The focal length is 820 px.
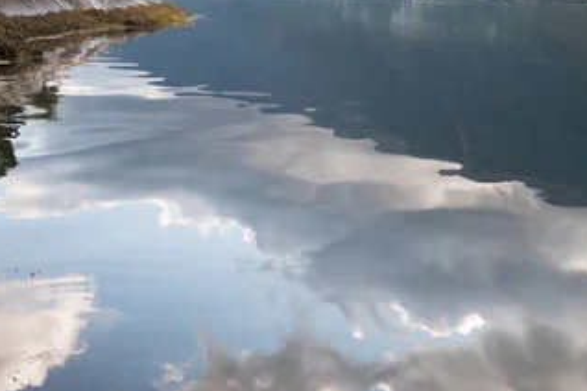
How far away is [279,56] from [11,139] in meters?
38.6

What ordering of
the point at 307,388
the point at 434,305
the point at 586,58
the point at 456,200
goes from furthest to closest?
the point at 586,58, the point at 456,200, the point at 434,305, the point at 307,388

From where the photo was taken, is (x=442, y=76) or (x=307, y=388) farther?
(x=442, y=76)

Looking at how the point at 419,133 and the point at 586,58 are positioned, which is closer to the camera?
the point at 419,133

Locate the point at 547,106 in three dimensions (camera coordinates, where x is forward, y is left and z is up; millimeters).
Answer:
(39452, -12519, 4398)

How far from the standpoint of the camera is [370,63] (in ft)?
198

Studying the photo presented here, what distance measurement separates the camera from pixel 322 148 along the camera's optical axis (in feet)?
95.1

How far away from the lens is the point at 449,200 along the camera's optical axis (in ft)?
73.2

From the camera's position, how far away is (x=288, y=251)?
59.1ft

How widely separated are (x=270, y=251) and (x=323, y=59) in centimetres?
4584

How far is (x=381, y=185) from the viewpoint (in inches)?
942

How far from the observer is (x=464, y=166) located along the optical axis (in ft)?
86.6

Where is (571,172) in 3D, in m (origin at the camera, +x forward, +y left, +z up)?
(25.51, -8.84, 0.72)

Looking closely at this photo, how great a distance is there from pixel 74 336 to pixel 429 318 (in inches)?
233

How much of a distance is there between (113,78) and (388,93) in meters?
15.5

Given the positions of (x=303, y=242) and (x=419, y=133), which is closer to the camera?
(x=303, y=242)

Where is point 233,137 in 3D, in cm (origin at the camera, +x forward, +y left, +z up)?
(3075, 220, 217)

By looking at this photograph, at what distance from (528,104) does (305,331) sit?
29.4 metres

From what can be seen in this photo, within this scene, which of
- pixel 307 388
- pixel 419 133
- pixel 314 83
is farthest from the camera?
pixel 314 83

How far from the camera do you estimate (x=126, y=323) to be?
14.1 meters

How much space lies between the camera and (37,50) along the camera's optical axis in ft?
187

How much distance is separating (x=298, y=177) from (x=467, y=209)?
5.57 m

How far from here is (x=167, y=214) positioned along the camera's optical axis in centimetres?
2056
